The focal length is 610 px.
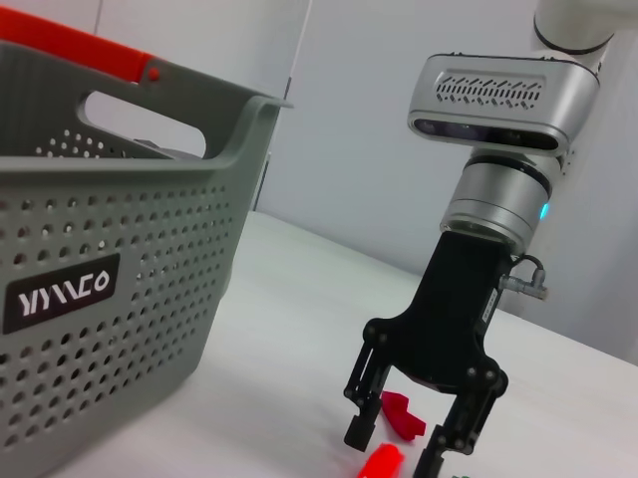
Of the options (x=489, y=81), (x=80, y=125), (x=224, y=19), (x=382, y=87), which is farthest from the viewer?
(x=382, y=87)

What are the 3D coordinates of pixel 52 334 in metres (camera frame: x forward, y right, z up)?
(0.248, -0.105, -0.037)

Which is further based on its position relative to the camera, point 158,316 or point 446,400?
point 446,400

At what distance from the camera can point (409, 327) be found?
35.0cm

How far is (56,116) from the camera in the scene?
46.3 cm

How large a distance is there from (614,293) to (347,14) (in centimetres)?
53.1

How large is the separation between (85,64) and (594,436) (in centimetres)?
50.9

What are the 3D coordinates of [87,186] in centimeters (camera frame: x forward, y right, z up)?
(23.2, -8.6, 2.2)

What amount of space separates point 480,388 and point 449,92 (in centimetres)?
15.9

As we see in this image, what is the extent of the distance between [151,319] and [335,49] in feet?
2.137

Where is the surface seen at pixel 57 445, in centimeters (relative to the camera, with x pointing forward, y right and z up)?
(28.0, -11.7, -9.3)

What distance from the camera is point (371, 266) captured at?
0.835 m

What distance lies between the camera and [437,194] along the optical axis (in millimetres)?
856

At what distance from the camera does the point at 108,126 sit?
64.0cm

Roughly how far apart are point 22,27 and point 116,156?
0.119m

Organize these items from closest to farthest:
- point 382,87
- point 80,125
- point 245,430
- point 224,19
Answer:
point 245,430, point 80,125, point 224,19, point 382,87

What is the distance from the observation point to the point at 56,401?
0.877 ft

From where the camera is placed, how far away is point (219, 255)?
363 mm

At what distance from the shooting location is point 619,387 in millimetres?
661

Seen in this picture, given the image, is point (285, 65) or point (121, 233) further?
point (285, 65)

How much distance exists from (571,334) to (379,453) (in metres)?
0.588

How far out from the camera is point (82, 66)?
1.486 feet

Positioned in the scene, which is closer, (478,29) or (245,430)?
(245,430)
